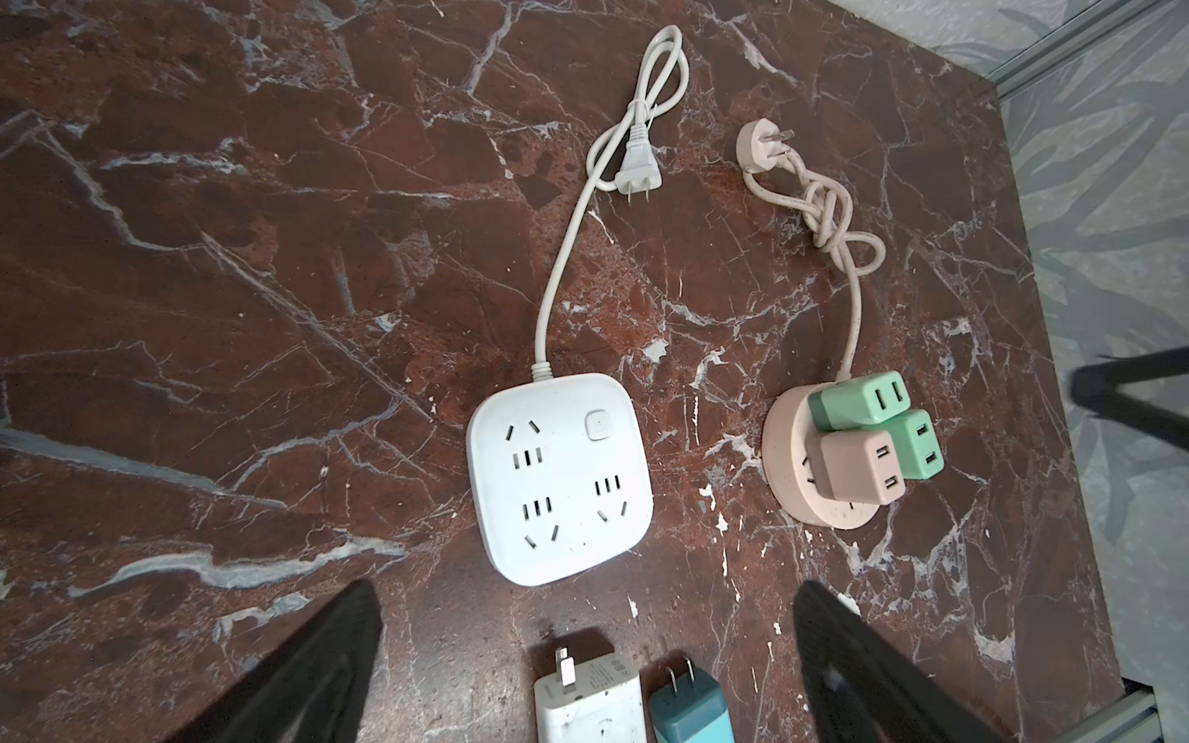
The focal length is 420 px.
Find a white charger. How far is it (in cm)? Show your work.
Pixel: (589, 701)
Edge pixels: (534, 695), (641, 695)
Span in the image = 641 - 534 = 107 px
Physical span ≈ 5.7 cm
Distance from the camera = focal length × physical span / span in the image = 420 × 5.7 / 107 = 22.4 cm
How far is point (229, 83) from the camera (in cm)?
22.4
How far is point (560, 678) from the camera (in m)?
0.22
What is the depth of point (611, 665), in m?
0.24
